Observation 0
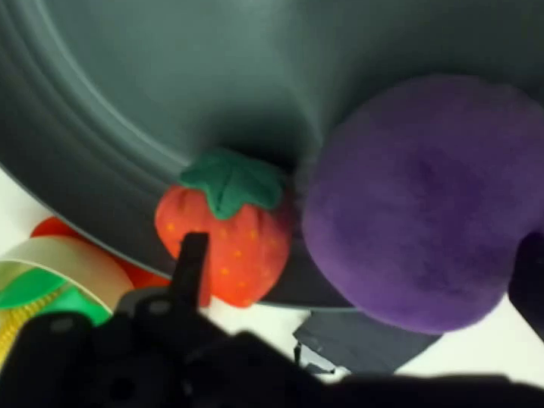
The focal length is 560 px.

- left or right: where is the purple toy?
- Right.
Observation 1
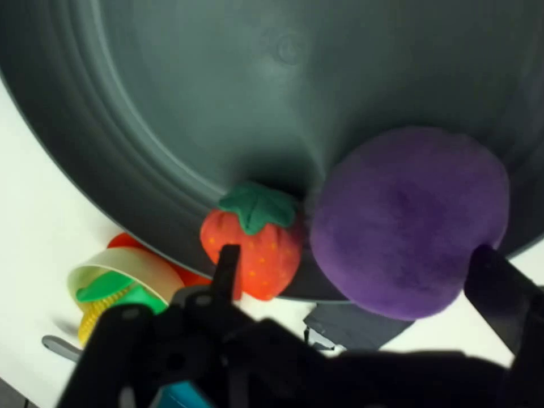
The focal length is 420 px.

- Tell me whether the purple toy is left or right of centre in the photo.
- Right.
